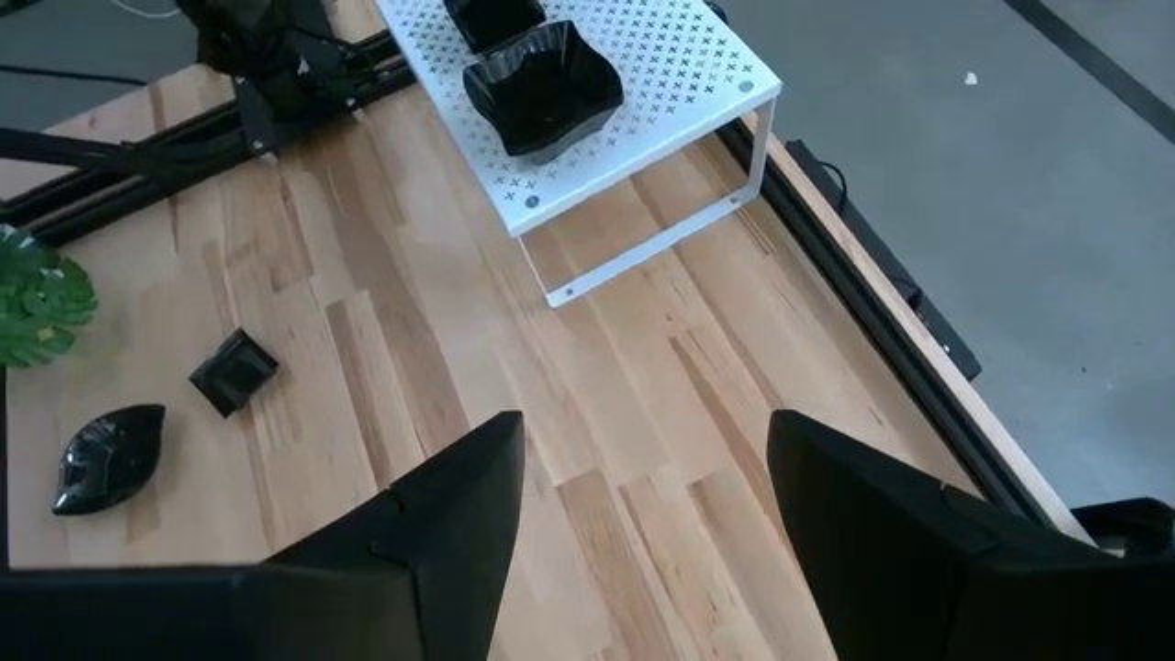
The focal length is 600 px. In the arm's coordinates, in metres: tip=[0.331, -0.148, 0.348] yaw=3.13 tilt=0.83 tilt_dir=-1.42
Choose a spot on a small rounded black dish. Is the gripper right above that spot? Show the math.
Small rounded black dish: pixel (544, 90)
Where the gripper would land: (699, 571)
Error right in the image ≈ -0.085 m
Error up in the image ≈ 0.308 m
Image right, in the arm's axes = (cos(yaw), sin(yaw)) = (cos(3.13), sin(3.13)) = (-1.000, 0.012)
Image up, in the arm's axes = (-sin(yaw), cos(yaw)) = (-0.012, -1.000)
Move = error right × image right + error up × image up = -0.085 × (-1.000, 0.012) + 0.308 × (-0.012, -1.000) = (0.081, -0.309) m
Goal = tip + move = (0.331, -0.148) + (0.081, -0.309) = (0.412, -0.457) m
Distance to move = √(0.081² + (-0.309)²) = 0.319 m
Lined up (within 0.02 m)? 0.319 ≥ 0.02, so no
